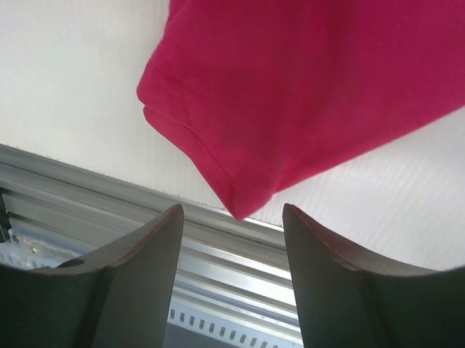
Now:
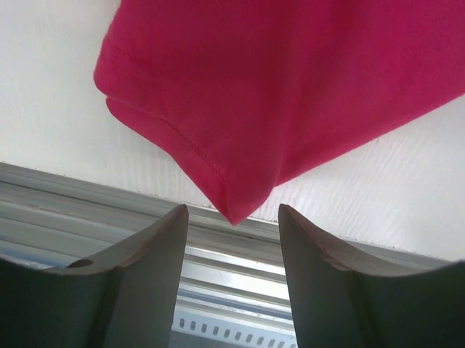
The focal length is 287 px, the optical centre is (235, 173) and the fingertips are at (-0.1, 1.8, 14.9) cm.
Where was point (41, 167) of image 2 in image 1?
[86, 166]
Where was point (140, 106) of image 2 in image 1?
[170, 115]
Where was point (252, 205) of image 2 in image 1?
[256, 207]
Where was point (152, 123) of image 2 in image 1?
[177, 130]
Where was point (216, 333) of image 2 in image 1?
[222, 334]
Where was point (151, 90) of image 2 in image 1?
[177, 102]
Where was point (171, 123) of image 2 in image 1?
[193, 131]
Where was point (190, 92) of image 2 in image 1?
[210, 107]
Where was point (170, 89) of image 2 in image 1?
[193, 103]
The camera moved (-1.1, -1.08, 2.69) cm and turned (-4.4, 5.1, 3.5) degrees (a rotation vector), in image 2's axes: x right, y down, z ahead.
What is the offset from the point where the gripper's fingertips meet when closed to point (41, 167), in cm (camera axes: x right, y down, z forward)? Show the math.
Match in image 1: (86, 166)
Lens distortion: small
With the camera's turn undone = (86, 166) rotated by (4.4, -5.1, -3.5) degrees = (50, 153)
Disparity in y = 153 - 167 = -14 px
Pixels from centre = 153 - 173 = -20 px
Depth = (focal length * move down - pixels from centre * move ahead) / disparity = (287 * (-1.08) - (-20) * 2.69) / (-14) = (-309.96 - (-53.8)) / (-14) = -256.16 / (-14) = 18.3 cm
Right of the camera ≈ -12.6 cm
Down from the camera ≈ -0.4 cm
From the fingertips = (right, down, depth) - fingertips = (-12.6, -0.4, 18.3) - (-0.1, 1.8, 14.9) = (-12.5, -2.2, 3.4) cm
Is that point where the fingertips would close? no
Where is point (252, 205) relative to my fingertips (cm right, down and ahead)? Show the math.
Match in image 1: (256, 207)
Lens distortion: small
With the camera's turn undone = (256, 207) rotated by (4.4, -5.1, -3.5) degrees = (232, 184)
Disparity in y = 184 - 205 = -21 px
Pixels from centre = 184 - 173 = 11 px
Depth = (focal length * move down - pixels from centre * move ahead) / disparity = (287 * (-1.08) - 11 * 2.69) / (-21) = (-309.96 - 29.59) / (-21) = -339.55 / (-21) = 16.2 cm
Right of the camera = (x - centre x) * depth / focal length = (252 - 235) * 16.2 / 287 = 1.0 cm
Down from the camera = (y - centre y) * depth / focal length = (205 - 173) * 16.2 / 287 = 1.8 cm
From the fingertips = (right, down, depth) - fingertips = (1.0, 1.8, 16.2) - (-0.1, 1.8, 14.9) = (1.1, 0.0, 1.3) cm
Is that point where the fingertips would close? maybe
